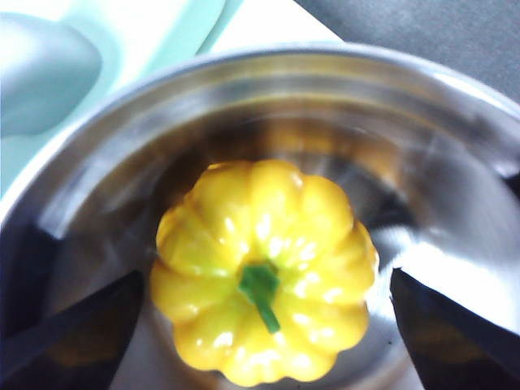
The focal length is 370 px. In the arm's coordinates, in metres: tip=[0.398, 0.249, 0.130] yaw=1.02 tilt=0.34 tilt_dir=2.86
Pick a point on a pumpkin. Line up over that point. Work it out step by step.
Pumpkin: at (263, 325)
Going straight down, the gripper lands at: (269, 281)
Gap right in the picture ~ -0.001 m
Gap up in the picture ~ -0.011 m
Picture right, in the arm's axes = (cos(yaw), sin(yaw)) = (cos(1.02), sin(1.02)) = (0.523, 0.852)
Picture up, in the arm's axes = (-sin(yaw), cos(yaw)) = (-0.852, 0.523)
Move = gap right * picture right + gap up * picture up = -0.001 * (0.523, 0.852) + (-0.011) * (-0.852, 0.523) = (0.009, -0.007) m
Goal = tip + move = (0.398, 0.249) + (0.009, -0.007) = (0.407, 0.242) m
Length of the move = sqrt(0.009**2 + (-0.007)**2) = 0.011 m
Lined up before the move (within 0.02 m)? 0.011 < 0.02, so yes
